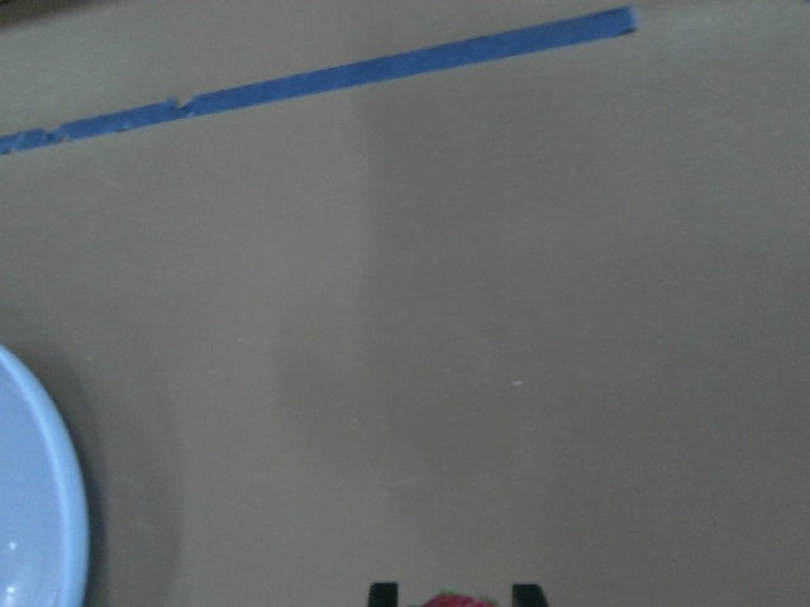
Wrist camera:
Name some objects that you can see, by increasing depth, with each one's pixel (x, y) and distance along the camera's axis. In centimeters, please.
blue tape strip: [616, 22]; 20.5 cm
light blue bowl: [44, 526]; 25.7 cm

